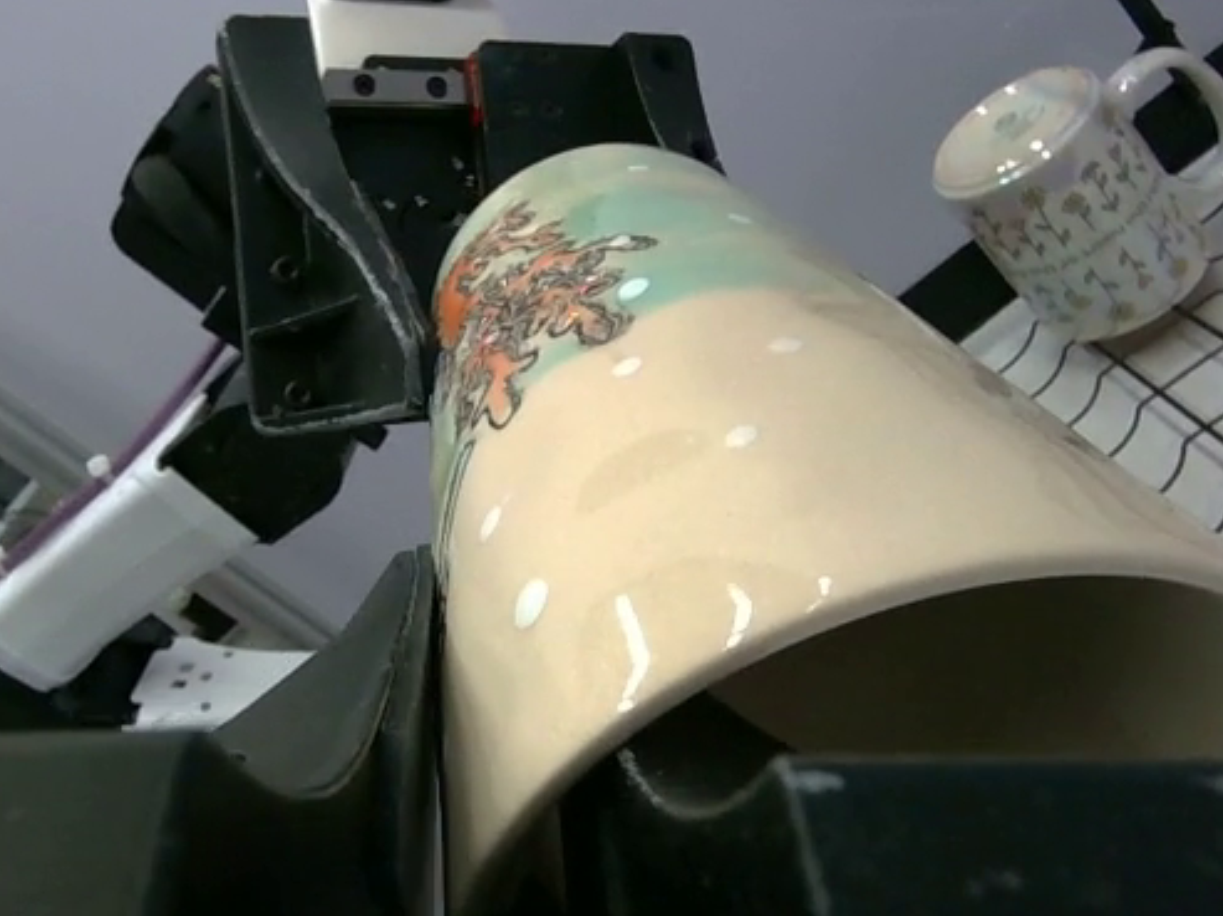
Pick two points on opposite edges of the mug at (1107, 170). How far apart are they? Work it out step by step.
Physical span ≈ 13.5 cm
Edge pixels: (1030, 74), (1198, 283)
Span in pixels = sqrt((1198 - 1030)^2 + (283 - 74)^2) = 268 px
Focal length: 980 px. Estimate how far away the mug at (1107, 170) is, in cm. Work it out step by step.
Depth = focal length * physical span / span in pixels = 980 * 13.5 / 268 = 49.4 cm
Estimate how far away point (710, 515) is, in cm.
8.7
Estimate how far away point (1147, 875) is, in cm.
3.1
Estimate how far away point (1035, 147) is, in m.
0.452
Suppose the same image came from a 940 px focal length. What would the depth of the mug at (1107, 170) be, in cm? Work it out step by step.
Depth = focal length * physical span / span in pixels = 940 * 13.5 / 268 = 47.4 cm
